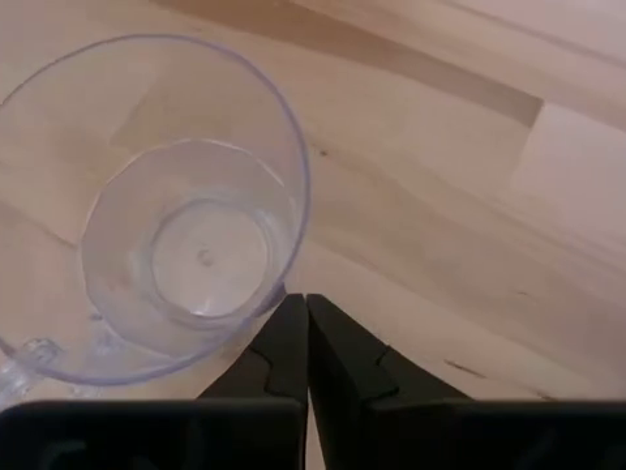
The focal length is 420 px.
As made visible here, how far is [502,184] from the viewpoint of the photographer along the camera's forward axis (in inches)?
6.50

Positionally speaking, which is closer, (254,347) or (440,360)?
(254,347)

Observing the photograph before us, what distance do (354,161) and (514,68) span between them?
75 millimetres

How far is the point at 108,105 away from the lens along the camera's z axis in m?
0.175

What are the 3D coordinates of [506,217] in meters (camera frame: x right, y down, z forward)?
(0.070, -0.006, 0.162)

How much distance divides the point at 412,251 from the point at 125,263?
0.357 feet

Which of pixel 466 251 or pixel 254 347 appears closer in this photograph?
pixel 254 347

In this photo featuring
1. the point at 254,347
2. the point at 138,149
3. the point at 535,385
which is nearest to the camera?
the point at 254,347

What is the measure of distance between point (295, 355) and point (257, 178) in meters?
0.106

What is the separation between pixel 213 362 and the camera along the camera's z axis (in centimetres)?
15.1

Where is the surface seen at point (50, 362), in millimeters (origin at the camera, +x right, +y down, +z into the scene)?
(-99, 48, 150)

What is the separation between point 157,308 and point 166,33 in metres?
0.121

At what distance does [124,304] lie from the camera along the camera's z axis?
0.155m

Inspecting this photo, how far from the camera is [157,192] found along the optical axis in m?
0.164

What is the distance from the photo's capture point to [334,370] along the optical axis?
0.248ft

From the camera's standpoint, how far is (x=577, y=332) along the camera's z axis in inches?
5.98

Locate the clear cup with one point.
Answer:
(163, 223)

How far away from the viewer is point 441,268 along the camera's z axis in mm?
158
